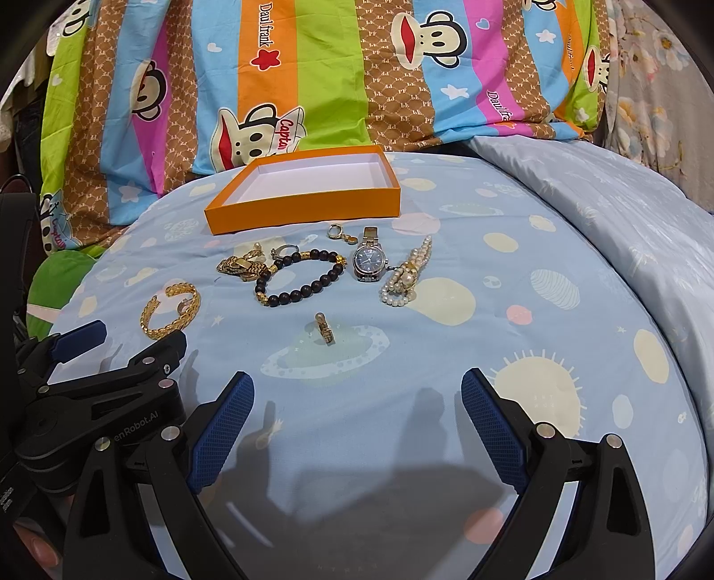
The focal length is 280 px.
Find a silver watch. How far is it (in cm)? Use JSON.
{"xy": [370, 260], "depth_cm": 20.4}
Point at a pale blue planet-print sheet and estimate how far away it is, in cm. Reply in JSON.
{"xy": [358, 468], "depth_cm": 11.1}
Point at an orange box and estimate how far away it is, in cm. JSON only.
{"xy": [340, 182], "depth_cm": 35.6}
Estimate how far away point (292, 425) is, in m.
0.127
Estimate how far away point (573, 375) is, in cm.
13.0
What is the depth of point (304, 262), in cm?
22.4
